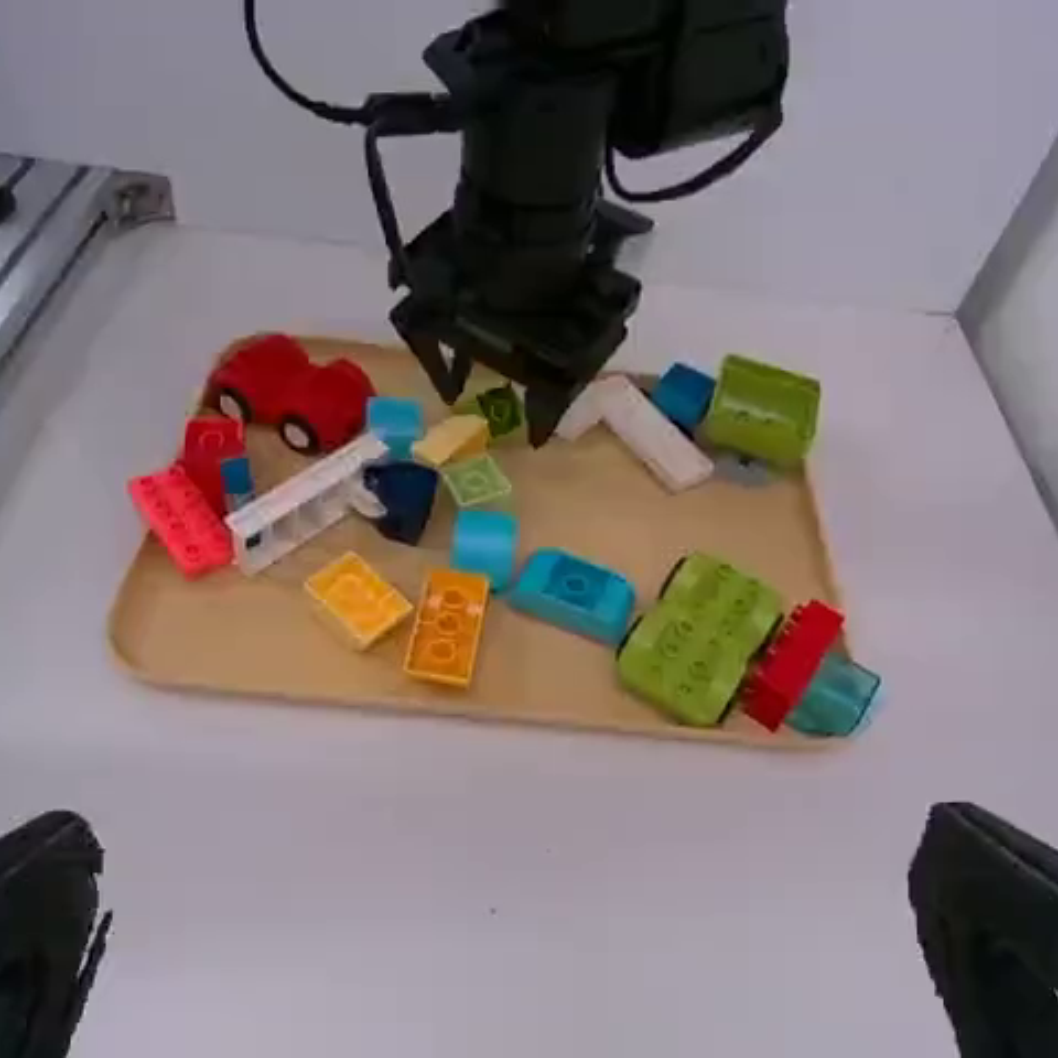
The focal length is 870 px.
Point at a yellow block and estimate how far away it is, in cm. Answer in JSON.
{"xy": [353, 596], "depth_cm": 43.2}
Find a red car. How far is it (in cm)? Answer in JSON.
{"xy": [270, 384], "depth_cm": 51.5}
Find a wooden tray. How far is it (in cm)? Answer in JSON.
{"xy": [234, 633], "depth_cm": 43.6}
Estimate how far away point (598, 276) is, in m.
0.403
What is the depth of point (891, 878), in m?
0.395
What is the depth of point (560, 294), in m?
0.379
